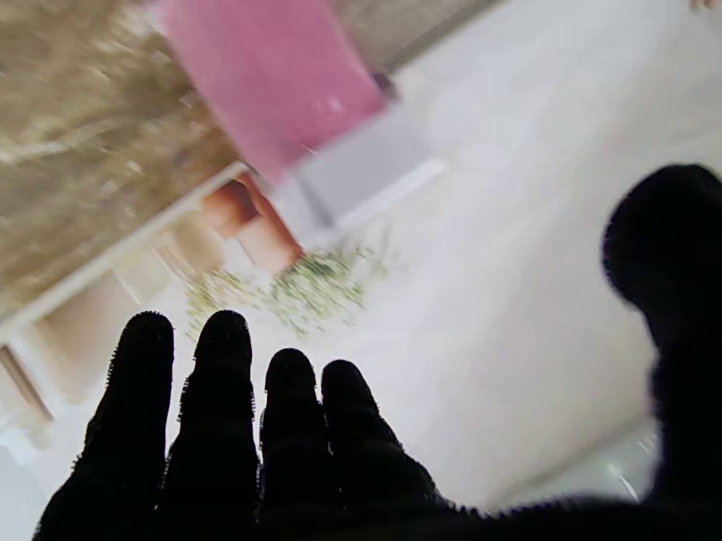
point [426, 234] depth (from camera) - 65 cm
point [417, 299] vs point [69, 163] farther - point [417, 299]
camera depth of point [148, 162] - 34 cm
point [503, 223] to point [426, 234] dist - 12 cm
